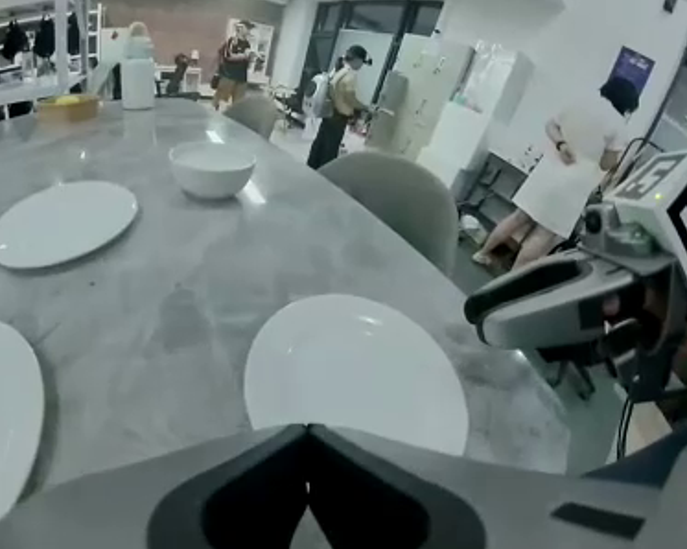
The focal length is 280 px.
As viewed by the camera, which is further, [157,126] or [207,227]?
[157,126]

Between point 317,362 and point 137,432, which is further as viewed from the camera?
point 317,362

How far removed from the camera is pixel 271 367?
17.1 cm

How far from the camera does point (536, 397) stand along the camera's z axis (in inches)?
9.05

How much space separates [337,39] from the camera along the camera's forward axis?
13.182 feet

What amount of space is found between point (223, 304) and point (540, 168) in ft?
7.236

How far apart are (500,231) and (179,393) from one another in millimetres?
2387

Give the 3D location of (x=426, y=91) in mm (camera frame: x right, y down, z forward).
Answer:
(869, -1829, 2518)

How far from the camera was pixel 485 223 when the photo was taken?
2472mm

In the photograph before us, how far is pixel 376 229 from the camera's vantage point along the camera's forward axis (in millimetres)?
364

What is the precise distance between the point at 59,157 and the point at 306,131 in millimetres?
4453

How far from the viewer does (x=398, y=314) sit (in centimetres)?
23.6

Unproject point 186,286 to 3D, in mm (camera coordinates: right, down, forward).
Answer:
(-123, 9, 196)

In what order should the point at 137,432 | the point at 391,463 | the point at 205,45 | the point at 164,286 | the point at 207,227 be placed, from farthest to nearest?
the point at 205,45 > the point at 207,227 > the point at 164,286 > the point at 137,432 > the point at 391,463

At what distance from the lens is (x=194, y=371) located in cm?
15.0

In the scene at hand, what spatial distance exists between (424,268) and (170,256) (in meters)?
0.274

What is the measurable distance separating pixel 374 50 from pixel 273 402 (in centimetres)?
481.2

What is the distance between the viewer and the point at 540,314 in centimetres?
15.5

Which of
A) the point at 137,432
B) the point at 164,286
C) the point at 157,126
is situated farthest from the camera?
the point at 157,126

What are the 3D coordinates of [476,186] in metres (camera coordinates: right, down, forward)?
(1.283, -0.840, 2.555)

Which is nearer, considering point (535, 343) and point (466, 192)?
point (535, 343)

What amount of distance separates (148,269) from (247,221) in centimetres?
12.2

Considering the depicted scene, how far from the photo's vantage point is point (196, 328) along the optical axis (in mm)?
172
